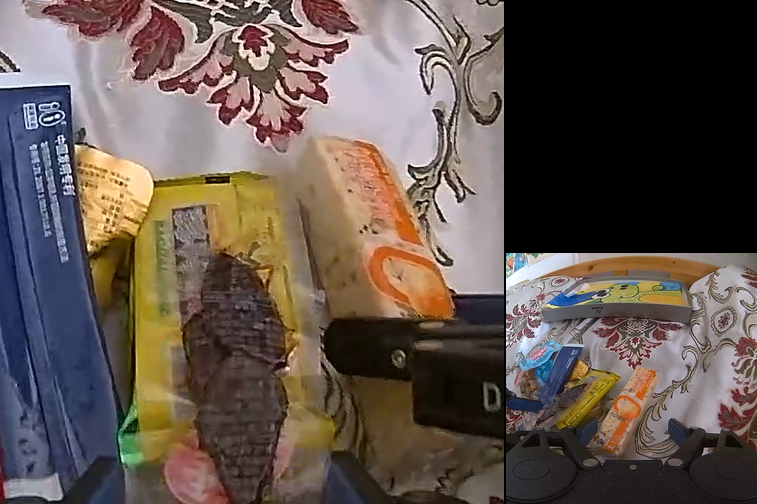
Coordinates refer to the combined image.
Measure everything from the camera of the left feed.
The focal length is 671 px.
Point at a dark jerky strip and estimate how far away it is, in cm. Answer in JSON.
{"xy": [236, 370], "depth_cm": 16.7}
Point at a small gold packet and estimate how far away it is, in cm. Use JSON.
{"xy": [110, 197], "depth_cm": 21.2}
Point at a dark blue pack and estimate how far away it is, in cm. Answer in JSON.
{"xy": [29, 269], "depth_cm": 18.6}
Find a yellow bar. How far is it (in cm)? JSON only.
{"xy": [210, 242], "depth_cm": 21.2}
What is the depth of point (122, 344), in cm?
20.1
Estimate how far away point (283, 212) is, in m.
0.229
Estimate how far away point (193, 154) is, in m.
0.255
